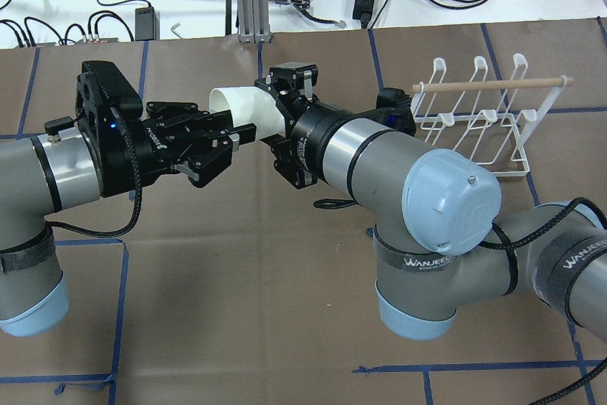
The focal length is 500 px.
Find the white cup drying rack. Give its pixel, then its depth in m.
(515, 137), 0.927 m
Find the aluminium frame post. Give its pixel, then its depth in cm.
(253, 24), 102.8 cm
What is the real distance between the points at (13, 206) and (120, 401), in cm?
42.8
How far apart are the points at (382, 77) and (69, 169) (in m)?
0.74
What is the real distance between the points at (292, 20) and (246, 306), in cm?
75.1
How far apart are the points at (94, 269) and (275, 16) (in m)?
0.76
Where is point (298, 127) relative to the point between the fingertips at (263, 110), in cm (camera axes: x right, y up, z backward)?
3.4, -5.1, 12.3
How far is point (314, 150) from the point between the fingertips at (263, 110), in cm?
17.2
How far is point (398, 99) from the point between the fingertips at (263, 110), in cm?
18.0
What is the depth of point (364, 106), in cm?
98.6
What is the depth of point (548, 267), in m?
0.43
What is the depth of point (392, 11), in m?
1.20
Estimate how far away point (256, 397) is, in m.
0.77
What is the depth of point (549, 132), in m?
0.94
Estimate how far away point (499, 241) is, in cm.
45.9
